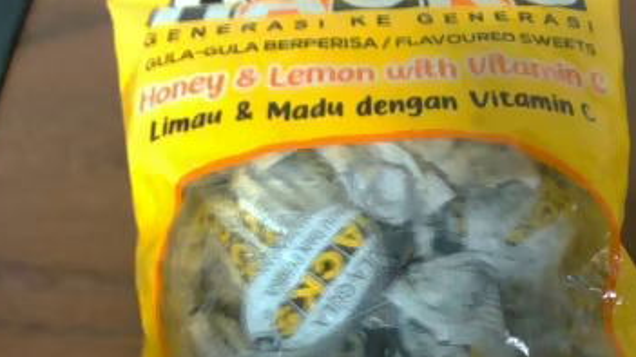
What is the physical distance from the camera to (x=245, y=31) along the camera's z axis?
120mm

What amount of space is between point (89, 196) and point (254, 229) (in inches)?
2.87

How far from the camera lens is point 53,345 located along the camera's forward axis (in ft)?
0.440

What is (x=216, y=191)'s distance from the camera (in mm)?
99

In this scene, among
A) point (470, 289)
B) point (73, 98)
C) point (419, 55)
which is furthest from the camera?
point (73, 98)

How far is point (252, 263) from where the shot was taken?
0.092m

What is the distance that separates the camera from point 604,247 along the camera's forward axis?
0.092 m

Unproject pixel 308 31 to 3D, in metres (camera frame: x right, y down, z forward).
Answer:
(-0.001, -0.028, 0.117)

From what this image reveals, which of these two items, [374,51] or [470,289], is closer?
[470,289]

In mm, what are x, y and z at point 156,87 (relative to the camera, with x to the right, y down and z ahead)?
(-29, -17, 116)

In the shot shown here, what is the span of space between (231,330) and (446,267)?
0.034m

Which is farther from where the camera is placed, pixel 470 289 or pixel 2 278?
pixel 2 278

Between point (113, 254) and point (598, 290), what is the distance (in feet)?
0.349

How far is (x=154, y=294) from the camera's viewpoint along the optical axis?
99 mm

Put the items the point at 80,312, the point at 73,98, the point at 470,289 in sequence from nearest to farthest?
the point at 470,289
the point at 80,312
the point at 73,98

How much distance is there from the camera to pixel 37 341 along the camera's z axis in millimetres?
135

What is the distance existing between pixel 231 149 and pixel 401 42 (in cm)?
3.8

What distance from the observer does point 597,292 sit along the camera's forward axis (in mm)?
89

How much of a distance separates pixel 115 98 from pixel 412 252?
0.105 meters

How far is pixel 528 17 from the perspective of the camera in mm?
116

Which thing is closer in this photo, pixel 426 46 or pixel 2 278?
pixel 426 46

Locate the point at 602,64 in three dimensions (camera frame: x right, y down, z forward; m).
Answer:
(0.056, -0.023, 0.111)
